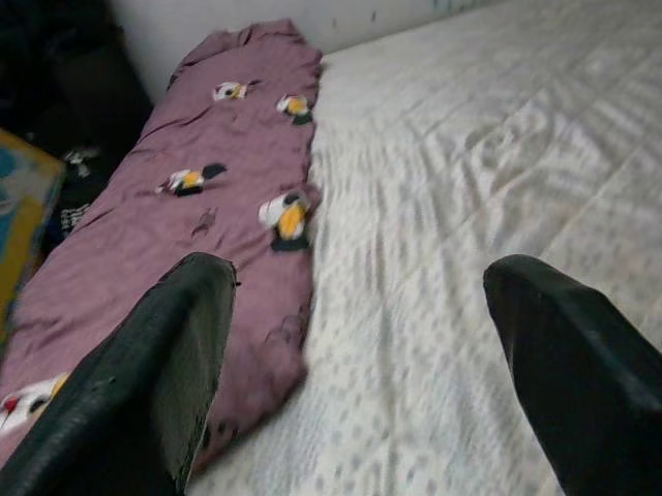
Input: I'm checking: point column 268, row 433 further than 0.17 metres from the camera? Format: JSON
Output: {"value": true}
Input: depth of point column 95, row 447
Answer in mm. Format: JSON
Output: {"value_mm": 52}
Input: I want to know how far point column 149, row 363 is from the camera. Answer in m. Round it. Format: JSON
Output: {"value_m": 0.06}
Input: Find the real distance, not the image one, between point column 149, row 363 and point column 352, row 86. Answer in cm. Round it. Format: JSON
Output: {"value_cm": 104}
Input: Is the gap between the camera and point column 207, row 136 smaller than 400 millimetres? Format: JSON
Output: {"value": false}
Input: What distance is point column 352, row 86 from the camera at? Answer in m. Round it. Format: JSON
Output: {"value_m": 1.02}
